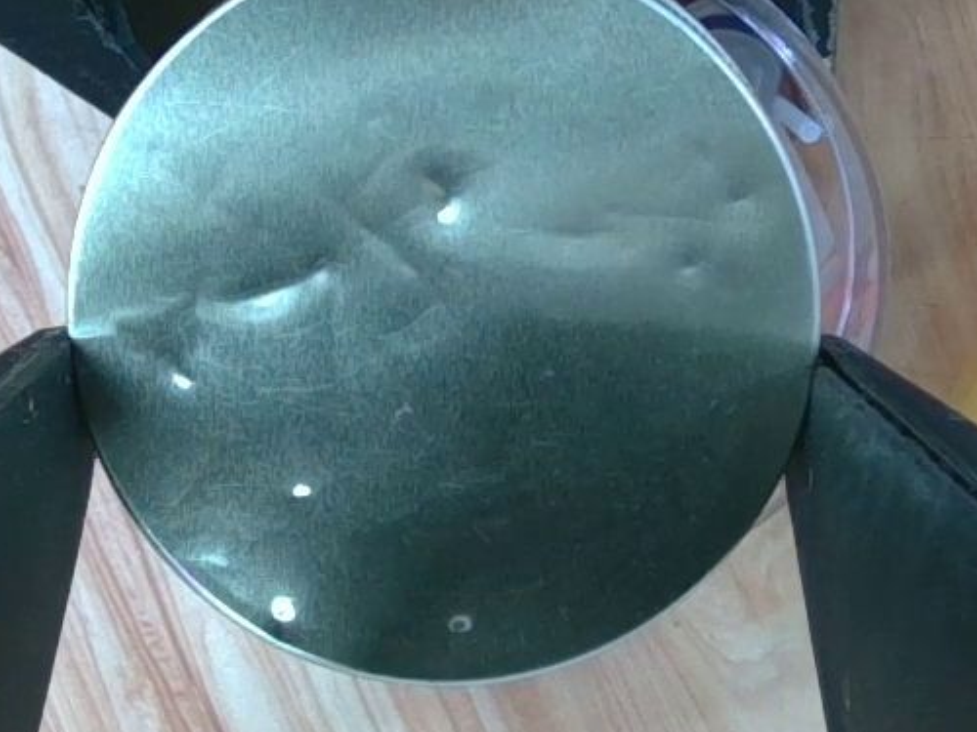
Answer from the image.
Give me the width of the round shiny metal lid, please. Answer: about 80mm
What's the distance to the round shiny metal lid from the camera position? Answer: about 132mm
